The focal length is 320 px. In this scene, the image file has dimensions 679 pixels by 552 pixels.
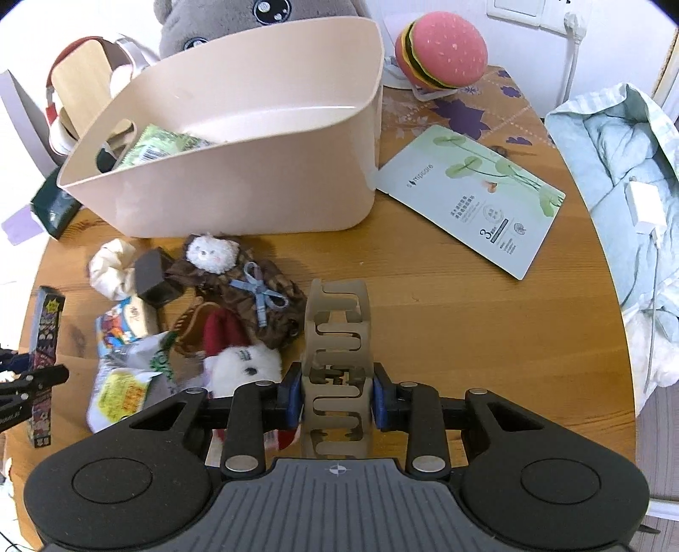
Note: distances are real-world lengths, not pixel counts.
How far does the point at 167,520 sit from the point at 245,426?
35 millimetres

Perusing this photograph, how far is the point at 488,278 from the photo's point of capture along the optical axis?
227 millimetres

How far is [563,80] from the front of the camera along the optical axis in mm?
325

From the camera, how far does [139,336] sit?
0.22 m

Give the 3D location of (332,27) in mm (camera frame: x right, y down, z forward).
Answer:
(-13, -262, 225)

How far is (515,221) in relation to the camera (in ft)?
0.79

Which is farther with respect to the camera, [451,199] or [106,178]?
[451,199]

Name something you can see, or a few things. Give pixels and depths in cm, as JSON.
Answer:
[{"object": "green face-mask sachet", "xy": [470, 191], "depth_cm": 25.6}, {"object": "green packet", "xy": [157, 147], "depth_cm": 24.7}, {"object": "burger plush", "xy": [441, 47], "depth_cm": 22.6}]

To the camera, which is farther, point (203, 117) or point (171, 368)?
point (203, 117)

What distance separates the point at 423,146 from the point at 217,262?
0.22 m

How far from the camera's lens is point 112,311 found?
232 mm

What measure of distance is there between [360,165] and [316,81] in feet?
0.62

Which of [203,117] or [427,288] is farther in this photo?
[203,117]

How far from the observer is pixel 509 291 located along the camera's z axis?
22.1cm

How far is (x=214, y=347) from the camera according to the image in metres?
0.20

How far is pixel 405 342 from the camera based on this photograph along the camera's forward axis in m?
0.22

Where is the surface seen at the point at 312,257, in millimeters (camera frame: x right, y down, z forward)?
(-27, -31, 254)

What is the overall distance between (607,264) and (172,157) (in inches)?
13.92
